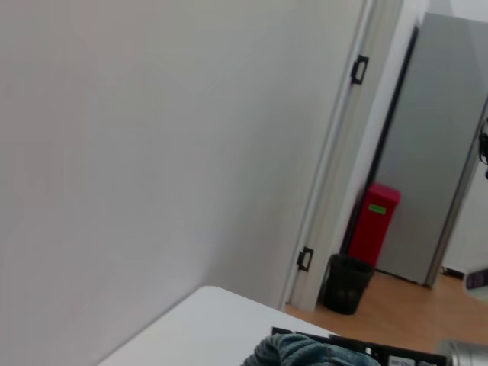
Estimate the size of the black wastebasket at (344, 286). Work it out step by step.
True size: about 30.9 cm
Edge pixels: (336, 311), (354, 258)
Size in pixels = sqrt((354 - 336)^2 + (311 - 258)^2) = 56 px
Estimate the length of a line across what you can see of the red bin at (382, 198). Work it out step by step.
True size: about 18.1 cm
Edge pixels: (358, 219), (386, 229)
Size in pixels = sqrt((386 - 358)^2 + (229 - 219)^2) = 30 px
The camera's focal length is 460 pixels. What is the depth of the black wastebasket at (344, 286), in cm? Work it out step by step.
Distance from the camera = focal length * true size / size in pixels = 460 * 30.9 / 56 = 253.8 cm
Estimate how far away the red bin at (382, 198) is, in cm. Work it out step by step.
Distance from the camera = focal length * true size / size in pixels = 460 * 18.1 / 30 = 277.5 cm
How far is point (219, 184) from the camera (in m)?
0.711
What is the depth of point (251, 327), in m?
0.662
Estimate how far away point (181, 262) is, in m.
0.668
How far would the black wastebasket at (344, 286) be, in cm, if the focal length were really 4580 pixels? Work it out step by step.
Distance from the camera = focal length * true size / size in pixels = 4580 * 30.9 / 56 = 2527.2 cm
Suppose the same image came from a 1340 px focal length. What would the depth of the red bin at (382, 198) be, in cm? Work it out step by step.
Distance from the camera = focal length * true size / size in pixels = 1340 * 18.1 / 30 = 808.5 cm
